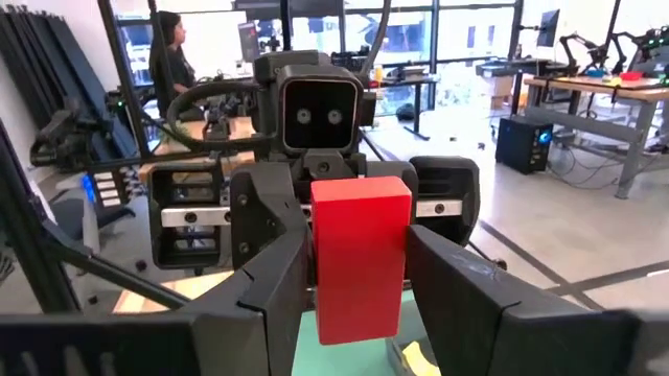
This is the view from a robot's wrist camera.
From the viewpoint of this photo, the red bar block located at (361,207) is 96 mm away.
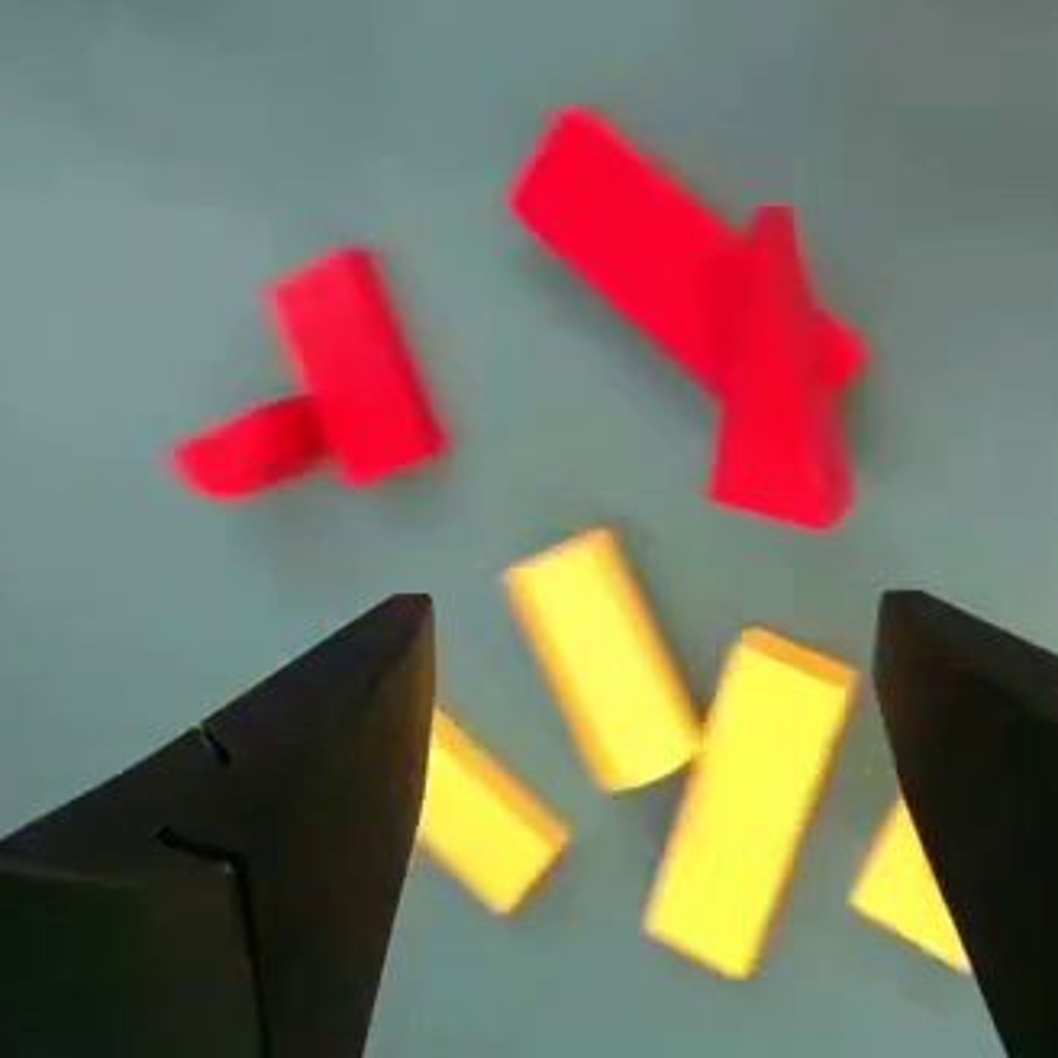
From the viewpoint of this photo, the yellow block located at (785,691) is 248 mm away.
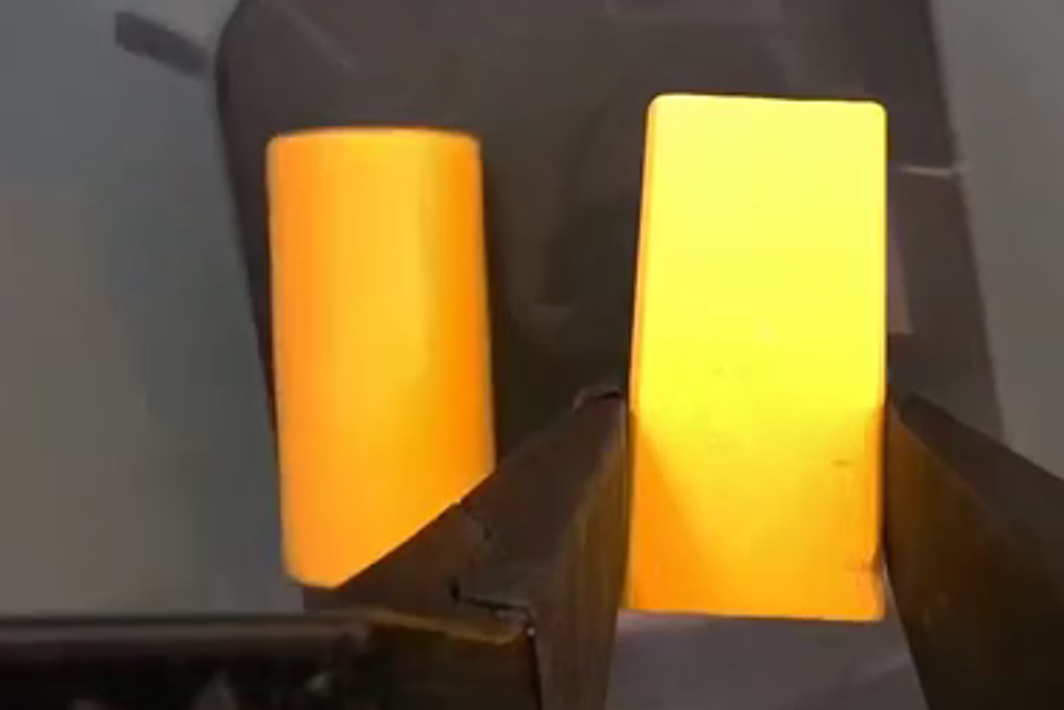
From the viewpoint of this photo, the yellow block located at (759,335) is 101 mm away.
